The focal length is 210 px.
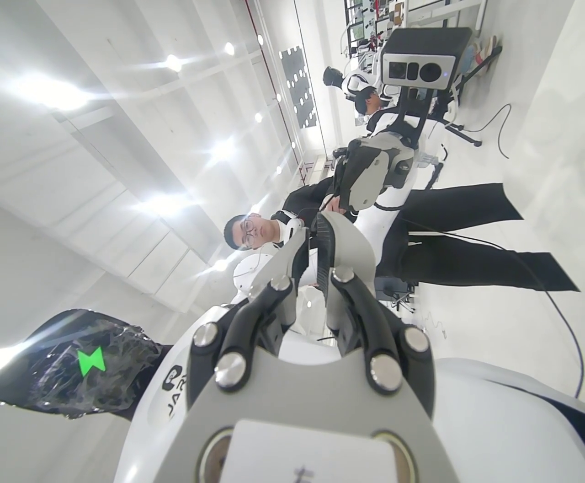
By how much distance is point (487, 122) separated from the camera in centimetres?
181.8

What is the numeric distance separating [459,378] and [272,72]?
709.6 centimetres

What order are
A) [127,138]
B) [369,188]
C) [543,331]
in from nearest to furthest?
[369,188] → [543,331] → [127,138]

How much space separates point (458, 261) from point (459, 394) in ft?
1.756

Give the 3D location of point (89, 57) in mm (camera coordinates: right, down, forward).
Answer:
(-2921, -2235, 2678)

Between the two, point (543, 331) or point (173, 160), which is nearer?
point (543, 331)

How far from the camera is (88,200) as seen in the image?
2.748 metres

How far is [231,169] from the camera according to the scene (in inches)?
183.07

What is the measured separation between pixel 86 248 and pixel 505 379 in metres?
4.097

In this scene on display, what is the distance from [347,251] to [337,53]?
273.15 inches

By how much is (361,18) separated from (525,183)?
640.0 centimetres

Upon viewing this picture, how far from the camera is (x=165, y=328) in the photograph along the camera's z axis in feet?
12.995

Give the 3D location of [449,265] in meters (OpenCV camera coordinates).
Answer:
(0.492, 0.140, 0.714)

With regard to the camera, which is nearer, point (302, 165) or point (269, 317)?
point (269, 317)

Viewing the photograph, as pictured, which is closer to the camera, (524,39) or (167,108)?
(524,39)

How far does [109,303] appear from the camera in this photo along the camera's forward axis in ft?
10.653

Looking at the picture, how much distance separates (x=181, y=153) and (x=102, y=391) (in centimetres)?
421.0

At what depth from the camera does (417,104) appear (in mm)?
240

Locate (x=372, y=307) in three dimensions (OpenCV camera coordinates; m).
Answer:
(0.022, 0.029, 0.073)

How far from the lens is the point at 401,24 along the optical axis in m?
2.025

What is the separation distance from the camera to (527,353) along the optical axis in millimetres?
1324

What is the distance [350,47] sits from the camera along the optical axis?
5010 millimetres

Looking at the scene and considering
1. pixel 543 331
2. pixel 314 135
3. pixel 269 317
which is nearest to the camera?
pixel 269 317
